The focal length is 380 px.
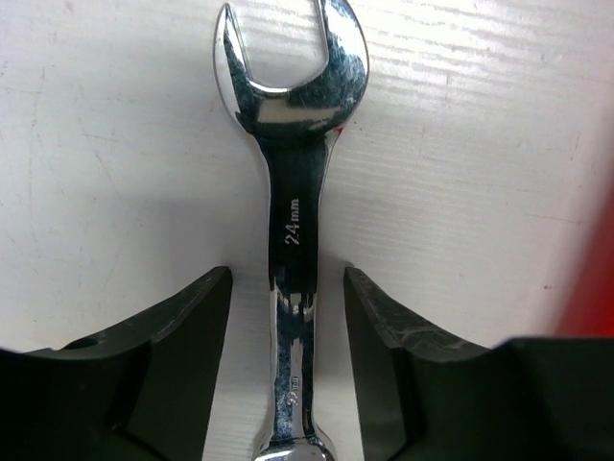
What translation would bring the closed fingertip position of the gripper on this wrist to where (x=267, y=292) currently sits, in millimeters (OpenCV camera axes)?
(-8, 7, 2)

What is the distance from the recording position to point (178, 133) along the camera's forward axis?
12.7 centimetres

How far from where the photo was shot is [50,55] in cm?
11.7

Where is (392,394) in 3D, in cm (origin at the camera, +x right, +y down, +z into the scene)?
(1.7, 2.9, 6.8)

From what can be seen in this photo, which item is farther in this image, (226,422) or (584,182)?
(226,422)

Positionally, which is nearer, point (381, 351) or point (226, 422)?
point (381, 351)

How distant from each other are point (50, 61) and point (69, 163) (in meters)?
0.033

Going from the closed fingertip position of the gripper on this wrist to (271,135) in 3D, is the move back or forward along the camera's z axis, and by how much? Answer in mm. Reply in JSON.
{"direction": "back", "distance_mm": 30}

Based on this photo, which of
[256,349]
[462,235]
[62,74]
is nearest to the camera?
[62,74]

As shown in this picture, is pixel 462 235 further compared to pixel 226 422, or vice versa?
pixel 226 422

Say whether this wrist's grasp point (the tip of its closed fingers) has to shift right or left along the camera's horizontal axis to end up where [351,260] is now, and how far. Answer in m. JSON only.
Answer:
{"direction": "right", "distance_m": 0.025}

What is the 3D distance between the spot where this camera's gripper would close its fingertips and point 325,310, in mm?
22

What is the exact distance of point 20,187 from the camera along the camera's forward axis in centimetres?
13.4

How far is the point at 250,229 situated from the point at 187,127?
4.2cm

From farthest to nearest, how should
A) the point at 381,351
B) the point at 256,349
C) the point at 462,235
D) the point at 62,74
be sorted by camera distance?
the point at 256,349 > the point at 462,235 > the point at 62,74 > the point at 381,351

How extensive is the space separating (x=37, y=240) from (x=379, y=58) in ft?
0.459

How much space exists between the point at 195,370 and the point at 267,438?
0.318ft

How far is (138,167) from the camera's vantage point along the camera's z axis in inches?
5.18

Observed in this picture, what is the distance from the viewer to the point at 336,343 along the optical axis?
6.32 inches

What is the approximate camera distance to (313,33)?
115mm

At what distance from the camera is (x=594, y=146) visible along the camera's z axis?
5.04 inches

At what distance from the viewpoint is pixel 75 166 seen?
131mm

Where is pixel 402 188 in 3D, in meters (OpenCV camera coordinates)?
(0.037, -0.016, 0.134)

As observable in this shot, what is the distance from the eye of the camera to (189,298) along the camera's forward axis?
0.352 feet

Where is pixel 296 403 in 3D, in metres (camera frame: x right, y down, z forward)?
(-0.001, 0.075, 0.165)

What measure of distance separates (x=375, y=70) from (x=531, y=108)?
5.4 centimetres

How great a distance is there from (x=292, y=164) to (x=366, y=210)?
3.3cm
